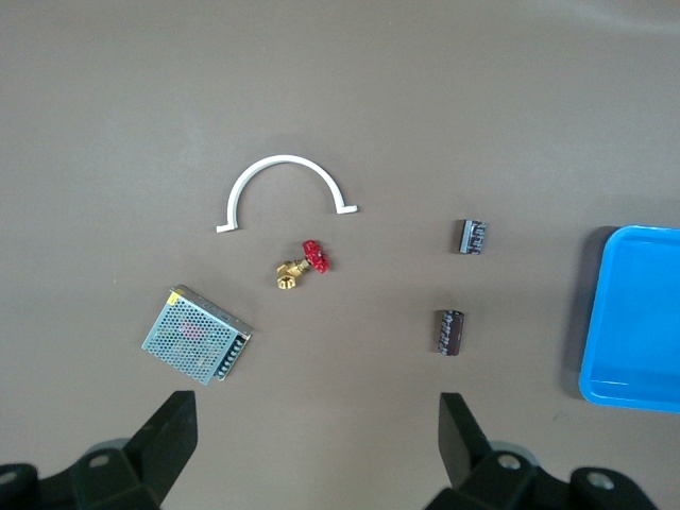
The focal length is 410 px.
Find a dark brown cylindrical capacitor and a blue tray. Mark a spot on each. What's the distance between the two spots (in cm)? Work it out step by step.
Dark brown cylindrical capacitor: at (452, 319), depth ~ 58.9 cm
Blue tray: at (631, 358), depth ~ 61.6 cm
Gap in the image plane ~ 28.7 cm
Depth gap = 61.6 - 58.9 = 2.7 cm
Total distance = sqrt(gap in the image plane**2 + depth gap**2) = sqrt(28.7**2 + 2.7**2) = 28.8 cm
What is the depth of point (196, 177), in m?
0.592
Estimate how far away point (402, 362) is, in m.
0.628
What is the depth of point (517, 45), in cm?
56.0
